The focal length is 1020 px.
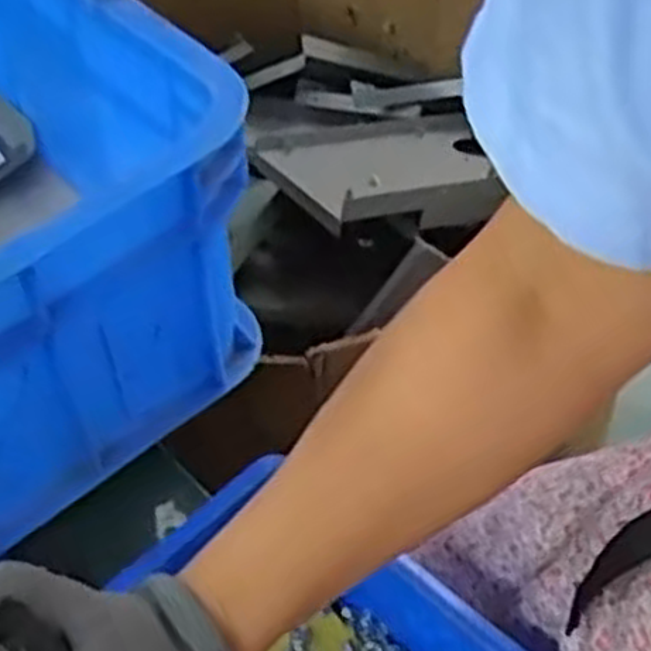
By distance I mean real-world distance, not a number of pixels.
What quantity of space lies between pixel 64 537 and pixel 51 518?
1.5cm

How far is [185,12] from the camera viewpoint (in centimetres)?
119.5

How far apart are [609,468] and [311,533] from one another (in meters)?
0.17

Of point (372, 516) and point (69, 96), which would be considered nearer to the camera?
point (372, 516)

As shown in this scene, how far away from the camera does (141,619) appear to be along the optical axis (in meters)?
0.33

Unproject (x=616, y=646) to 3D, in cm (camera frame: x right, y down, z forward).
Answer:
(11.2, 12.4, 39.7)

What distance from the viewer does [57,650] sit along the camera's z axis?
0.30 metres

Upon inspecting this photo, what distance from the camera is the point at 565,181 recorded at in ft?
1.05

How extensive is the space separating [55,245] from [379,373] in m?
0.16

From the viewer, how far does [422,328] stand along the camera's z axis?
0.38m

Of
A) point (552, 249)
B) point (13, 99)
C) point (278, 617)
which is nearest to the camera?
point (278, 617)

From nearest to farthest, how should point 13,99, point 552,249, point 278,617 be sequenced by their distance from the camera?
point 278,617 < point 552,249 < point 13,99

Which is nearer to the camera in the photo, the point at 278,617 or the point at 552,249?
the point at 278,617

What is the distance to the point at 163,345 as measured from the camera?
22.98 inches

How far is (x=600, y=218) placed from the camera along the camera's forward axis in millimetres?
323

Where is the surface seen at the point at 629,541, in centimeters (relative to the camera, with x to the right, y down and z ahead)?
(11.2, 8.1, 38.3)

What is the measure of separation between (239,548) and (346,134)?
692 millimetres

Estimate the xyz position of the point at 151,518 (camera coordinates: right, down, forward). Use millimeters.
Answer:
(-100, 111, 574)

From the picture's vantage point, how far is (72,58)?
585 millimetres

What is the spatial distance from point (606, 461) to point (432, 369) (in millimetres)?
139

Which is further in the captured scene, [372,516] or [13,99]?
[13,99]

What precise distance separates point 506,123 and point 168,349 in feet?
0.97

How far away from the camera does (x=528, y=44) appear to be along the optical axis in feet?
1.05
